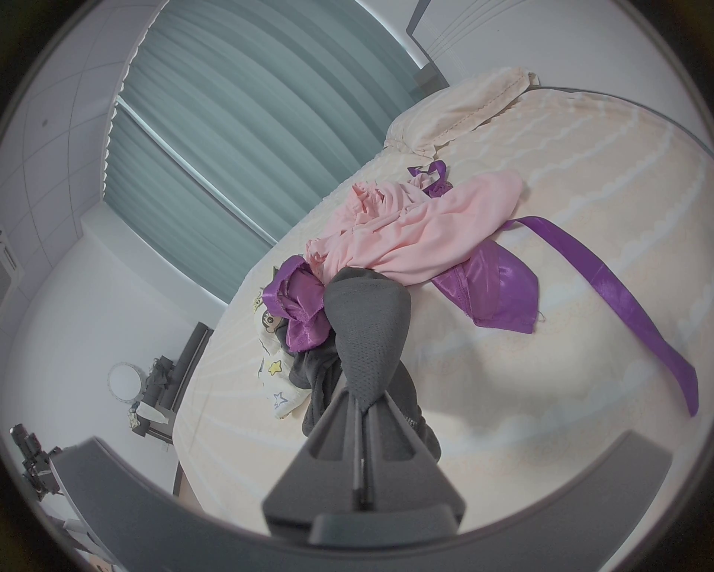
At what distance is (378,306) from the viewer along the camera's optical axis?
0.378 feet

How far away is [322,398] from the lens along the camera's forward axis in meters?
0.166

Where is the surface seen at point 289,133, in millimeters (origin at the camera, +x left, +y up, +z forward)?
(476, 1074, 1092)

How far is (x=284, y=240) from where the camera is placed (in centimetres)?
121.7

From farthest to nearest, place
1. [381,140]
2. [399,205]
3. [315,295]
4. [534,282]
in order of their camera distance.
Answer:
1. [381,140]
2. [399,205]
3. [315,295]
4. [534,282]

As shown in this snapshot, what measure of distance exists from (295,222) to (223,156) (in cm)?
84.6

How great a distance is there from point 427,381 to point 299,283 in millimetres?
163

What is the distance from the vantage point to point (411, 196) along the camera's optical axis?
10.66 inches

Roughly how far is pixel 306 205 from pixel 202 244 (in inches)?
55.56

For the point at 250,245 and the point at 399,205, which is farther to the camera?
the point at 250,245

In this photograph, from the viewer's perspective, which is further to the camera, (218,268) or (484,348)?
(218,268)

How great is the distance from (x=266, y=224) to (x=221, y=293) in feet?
4.977

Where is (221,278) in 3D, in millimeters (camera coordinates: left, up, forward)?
(1786, 98, 2217)

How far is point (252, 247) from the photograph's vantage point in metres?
1.841

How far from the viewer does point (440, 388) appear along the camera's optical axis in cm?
12.9

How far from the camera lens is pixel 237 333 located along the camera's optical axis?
2.180ft

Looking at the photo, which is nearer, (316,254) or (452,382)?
(452,382)

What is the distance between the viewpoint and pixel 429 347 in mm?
157

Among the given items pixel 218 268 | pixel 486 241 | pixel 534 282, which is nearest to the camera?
pixel 534 282

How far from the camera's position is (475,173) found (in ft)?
0.821

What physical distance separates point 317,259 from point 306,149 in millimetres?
1357

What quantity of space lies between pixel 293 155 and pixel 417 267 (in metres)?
1.489

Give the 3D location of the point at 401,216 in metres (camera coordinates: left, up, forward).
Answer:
(-0.054, 0.083, 0.221)
